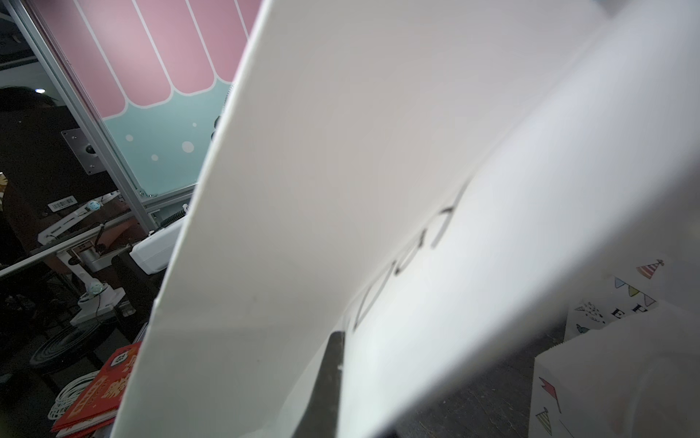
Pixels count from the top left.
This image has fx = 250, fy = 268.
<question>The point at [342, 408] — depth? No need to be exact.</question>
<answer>69 mm</answer>
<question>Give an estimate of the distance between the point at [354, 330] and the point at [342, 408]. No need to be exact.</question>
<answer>27 mm</answer>
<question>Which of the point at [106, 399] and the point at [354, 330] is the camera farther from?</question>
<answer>the point at [106, 399]</answer>
